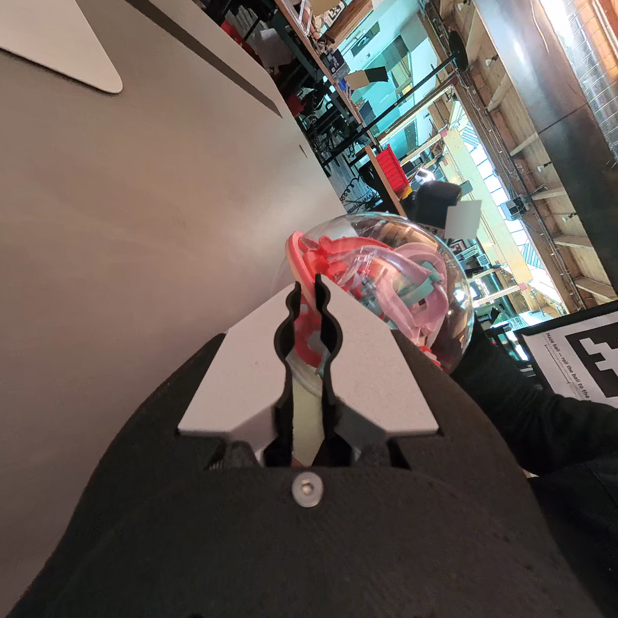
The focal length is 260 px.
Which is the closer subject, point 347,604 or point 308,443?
point 347,604

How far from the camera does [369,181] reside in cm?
185.3

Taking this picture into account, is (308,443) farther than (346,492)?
Yes

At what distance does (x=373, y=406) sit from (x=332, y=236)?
0.435ft

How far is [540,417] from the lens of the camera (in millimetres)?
376

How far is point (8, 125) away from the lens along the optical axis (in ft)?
0.531

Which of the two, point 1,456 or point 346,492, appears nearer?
point 346,492

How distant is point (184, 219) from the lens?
24.7cm

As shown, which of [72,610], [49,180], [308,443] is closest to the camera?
[72,610]

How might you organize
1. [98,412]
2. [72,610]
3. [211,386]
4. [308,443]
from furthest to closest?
[308,443] > [98,412] > [211,386] > [72,610]

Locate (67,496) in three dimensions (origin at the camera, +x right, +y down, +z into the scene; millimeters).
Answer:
(-109, 85, 117)

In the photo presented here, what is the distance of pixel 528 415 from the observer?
1.268ft

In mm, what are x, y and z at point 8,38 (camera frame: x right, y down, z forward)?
(-211, -191, 183)

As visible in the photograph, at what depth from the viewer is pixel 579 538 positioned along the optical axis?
22.6cm

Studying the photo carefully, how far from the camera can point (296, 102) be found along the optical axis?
305.9cm

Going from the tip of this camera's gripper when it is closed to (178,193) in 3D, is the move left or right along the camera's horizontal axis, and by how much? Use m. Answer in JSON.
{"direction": "left", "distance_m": 0.129}

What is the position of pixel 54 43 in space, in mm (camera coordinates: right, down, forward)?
(-207, -215, 211)

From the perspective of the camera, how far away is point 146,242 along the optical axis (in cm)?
20.4

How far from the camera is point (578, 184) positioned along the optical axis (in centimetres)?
316.2

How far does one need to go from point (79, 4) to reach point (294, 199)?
324mm

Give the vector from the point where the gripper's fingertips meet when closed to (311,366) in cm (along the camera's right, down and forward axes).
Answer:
(0.1, 5.1, 1.0)

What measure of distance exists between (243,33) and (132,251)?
4714 mm

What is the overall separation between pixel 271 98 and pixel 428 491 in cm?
85.7

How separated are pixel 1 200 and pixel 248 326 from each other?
0.168 metres

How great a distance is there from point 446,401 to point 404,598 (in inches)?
1.71

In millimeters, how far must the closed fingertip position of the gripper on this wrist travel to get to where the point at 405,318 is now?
62

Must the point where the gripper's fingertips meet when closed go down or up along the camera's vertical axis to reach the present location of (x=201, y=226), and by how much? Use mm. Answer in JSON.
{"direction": "up", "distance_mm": 67}
